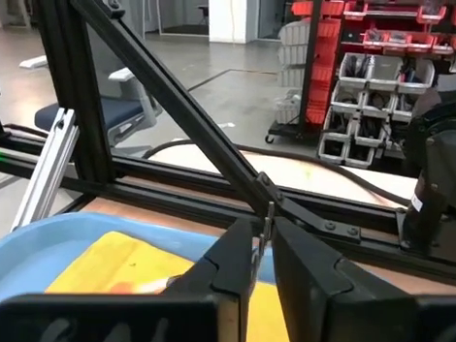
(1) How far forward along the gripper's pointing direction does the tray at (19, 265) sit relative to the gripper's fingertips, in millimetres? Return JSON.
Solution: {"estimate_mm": 130}
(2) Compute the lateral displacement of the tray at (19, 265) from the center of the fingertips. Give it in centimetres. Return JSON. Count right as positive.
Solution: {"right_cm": -19.3}
